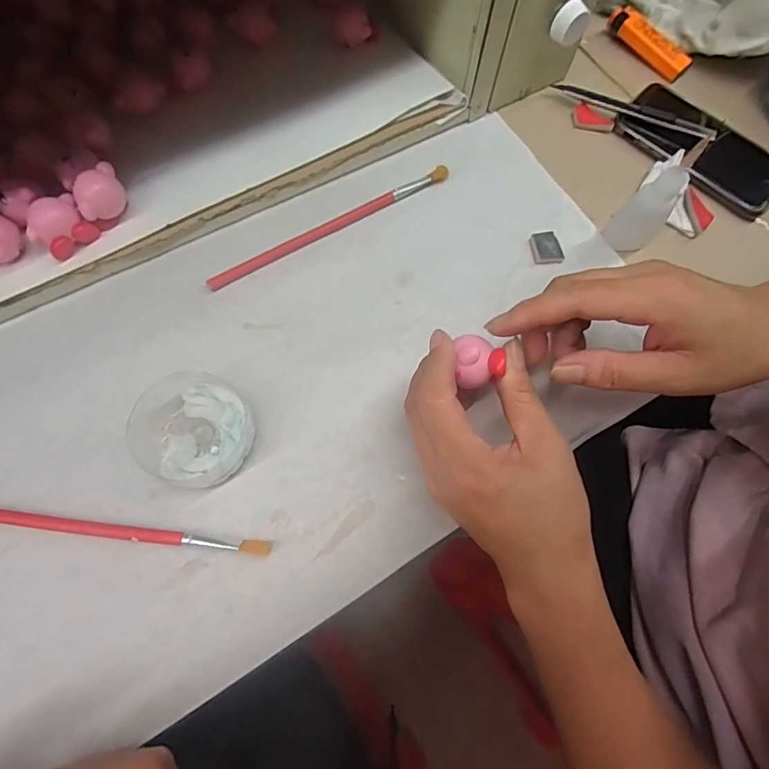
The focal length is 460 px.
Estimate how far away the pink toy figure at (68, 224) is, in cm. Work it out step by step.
Edges: (32, 201), (76, 250)
Actual span across the view ≈ 4.3 cm
Span in the image = √((76 − 32)² + (250 − 201)²) = 66 px
Distance = focal length × actual span / span in the image = 460 × 4.3 / 66 = 30.0 cm
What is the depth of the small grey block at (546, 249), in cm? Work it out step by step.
Edges: (530, 248), (562, 248)
Actual span across the view ≈ 2.3 cm
Span in the image = 562 − 530 = 32 px
Distance = focal length × actual span / span in the image = 460 × 2.3 / 32 = 33.1 cm
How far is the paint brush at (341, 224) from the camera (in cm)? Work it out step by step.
Edges: (208, 288), (448, 169)
Actual span across the view ≈ 19.7 cm
Span in the image = √((448 − 208)² + (288 − 169)²) = 268 px
Distance = focal length × actual span / span in the image = 460 × 19.7 / 268 = 33.8 cm
